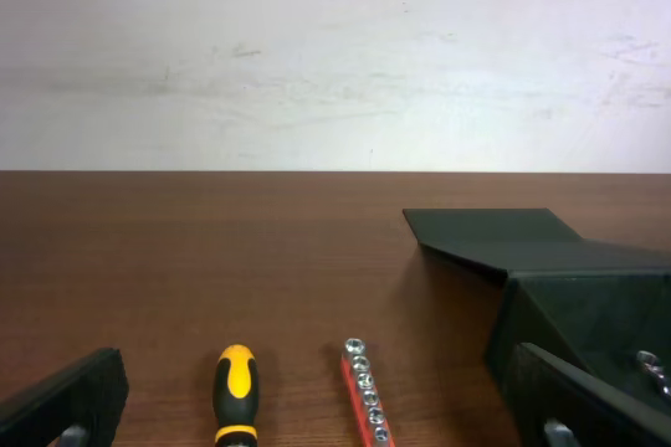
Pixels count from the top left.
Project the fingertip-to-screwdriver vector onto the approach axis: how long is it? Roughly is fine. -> 4 inches
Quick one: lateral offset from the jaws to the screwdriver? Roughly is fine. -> left 2 inches
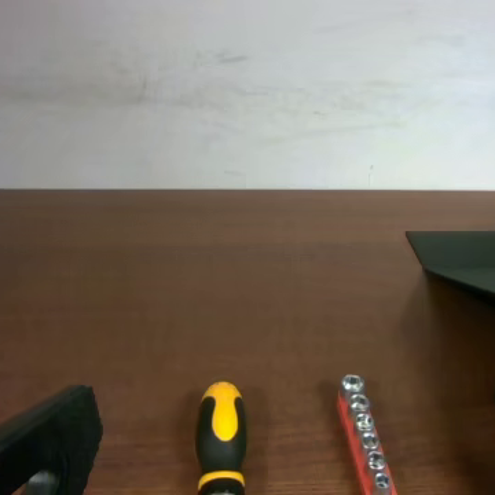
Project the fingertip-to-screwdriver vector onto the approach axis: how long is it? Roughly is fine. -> 4 inches
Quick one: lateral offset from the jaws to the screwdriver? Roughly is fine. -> left 2 inches
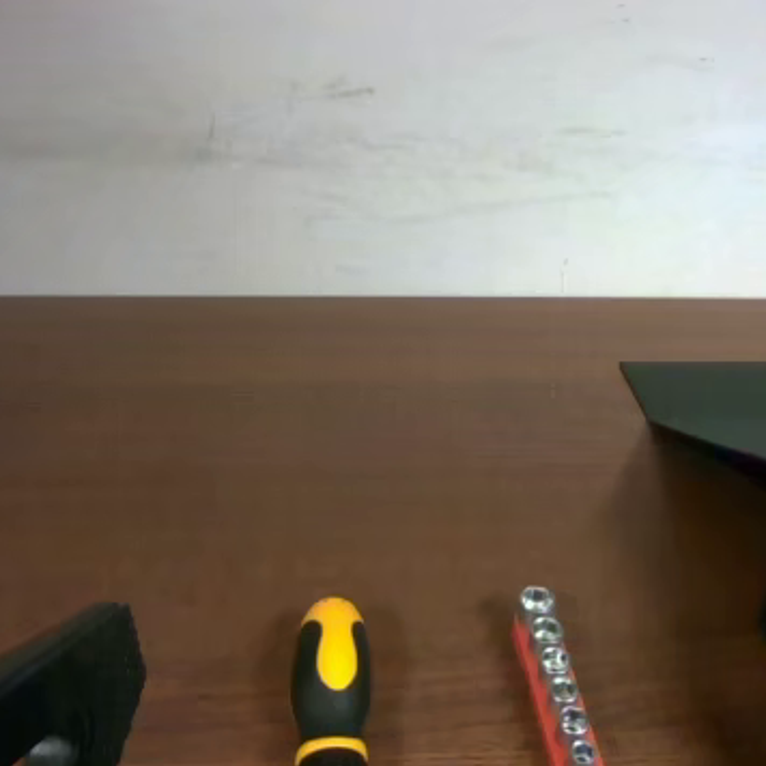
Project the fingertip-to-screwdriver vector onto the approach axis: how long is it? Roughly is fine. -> 4 inches
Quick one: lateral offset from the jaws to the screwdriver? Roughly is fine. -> left 2 inches
